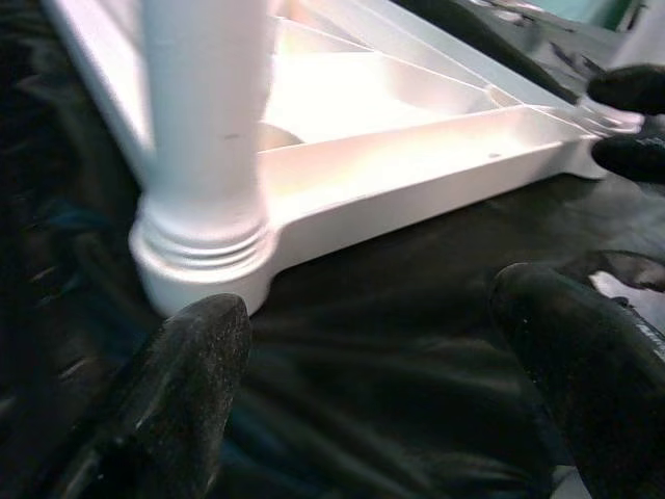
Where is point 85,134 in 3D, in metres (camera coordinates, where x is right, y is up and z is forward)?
(-0.146, 0.066, 0.243)

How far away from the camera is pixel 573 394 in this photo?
0.075 m

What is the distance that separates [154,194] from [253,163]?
0.119 ft

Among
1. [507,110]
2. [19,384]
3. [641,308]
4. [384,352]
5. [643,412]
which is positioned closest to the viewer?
[643,412]

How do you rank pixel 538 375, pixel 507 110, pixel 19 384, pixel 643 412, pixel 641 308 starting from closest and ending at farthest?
pixel 643 412, pixel 538 375, pixel 19 384, pixel 641 308, pixel 507 110

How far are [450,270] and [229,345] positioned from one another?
15.7 centimetres

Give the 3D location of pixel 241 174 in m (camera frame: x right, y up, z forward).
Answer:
(-0.029, 0.022, 0.125)

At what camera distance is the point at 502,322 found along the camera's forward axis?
0.099 metres

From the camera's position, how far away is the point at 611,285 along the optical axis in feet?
0.781

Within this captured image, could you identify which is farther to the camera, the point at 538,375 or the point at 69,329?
the point at 69,329

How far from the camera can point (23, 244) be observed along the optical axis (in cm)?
18.1

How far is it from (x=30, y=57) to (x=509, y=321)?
13.72 inches

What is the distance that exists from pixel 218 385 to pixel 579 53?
64.3 cm

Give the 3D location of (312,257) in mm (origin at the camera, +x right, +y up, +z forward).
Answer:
(-12, -4, 203)

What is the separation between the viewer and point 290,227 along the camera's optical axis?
176 mm

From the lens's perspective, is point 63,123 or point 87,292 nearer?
point 87,292

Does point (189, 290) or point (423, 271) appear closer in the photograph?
point (189, 290)

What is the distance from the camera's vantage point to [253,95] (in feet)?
0.368

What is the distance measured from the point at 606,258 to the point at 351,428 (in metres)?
0.202

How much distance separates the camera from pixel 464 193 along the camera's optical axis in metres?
0.256

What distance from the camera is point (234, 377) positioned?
9.1cm

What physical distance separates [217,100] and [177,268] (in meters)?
0.062

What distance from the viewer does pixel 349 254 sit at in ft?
0.711
